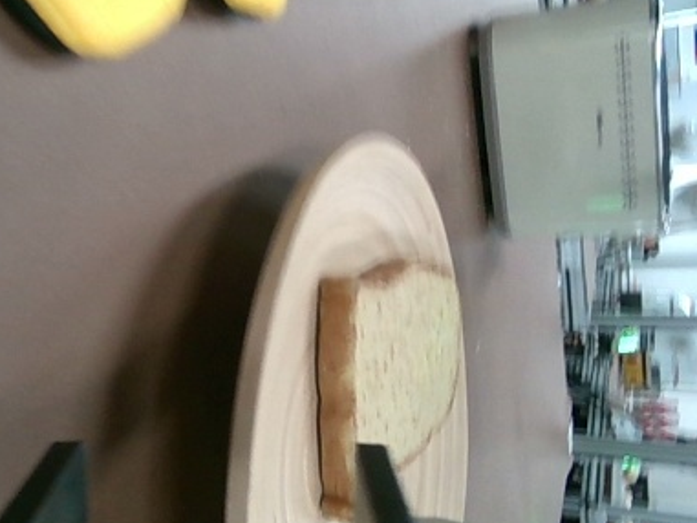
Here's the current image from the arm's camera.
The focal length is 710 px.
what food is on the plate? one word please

bread

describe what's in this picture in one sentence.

a slice of bread sits on a pale round plate on a brownish table, with a silvery boxy appliance and some yellow and black objects nearby and cluttered shelves in the background, all seen sideways.

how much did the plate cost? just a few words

can't tell from the photo

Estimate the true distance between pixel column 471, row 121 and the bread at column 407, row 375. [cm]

43.3 centimeters

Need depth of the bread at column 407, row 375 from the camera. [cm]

The depth is 38.4 centimeters.

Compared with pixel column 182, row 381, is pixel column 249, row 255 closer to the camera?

no

